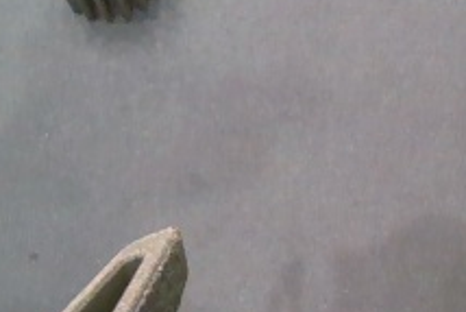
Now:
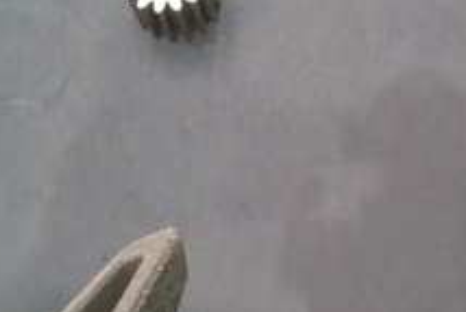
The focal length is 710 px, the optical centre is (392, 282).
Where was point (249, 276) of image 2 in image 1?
[209, 256]
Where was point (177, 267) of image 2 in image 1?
on the gripper
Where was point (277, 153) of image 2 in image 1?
[234, 119]
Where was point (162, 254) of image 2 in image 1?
on the gripper
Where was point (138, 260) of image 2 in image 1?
on the gripper
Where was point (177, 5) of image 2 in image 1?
out of view
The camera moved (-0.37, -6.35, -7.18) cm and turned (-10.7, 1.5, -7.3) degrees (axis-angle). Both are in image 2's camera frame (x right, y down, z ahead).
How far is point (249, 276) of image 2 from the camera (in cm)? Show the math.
In image 1: (209, 256)
Lens distortion: small
Corrected for the turn = (209, 256) rotated by (10.7, -1.5, 7.3) degrees = (197, 95)
Parallax in y = 95 - 276 = -181 px
Pixels from centre = 95 - 282 = -187 px
Depth = (focal length * move down - pixels from centre * move ahead) / parallax = (710 * (-6.35) - (-187) * (-7.18)) / (-181) = (-4508.5 - 1342.66) / (-181) = -5851.16 / (-181) = 32.3 cm
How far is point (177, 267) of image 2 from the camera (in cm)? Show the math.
In image 1: it moves with the camera, so can't triangulate
Depth ≈ 12.1 cm
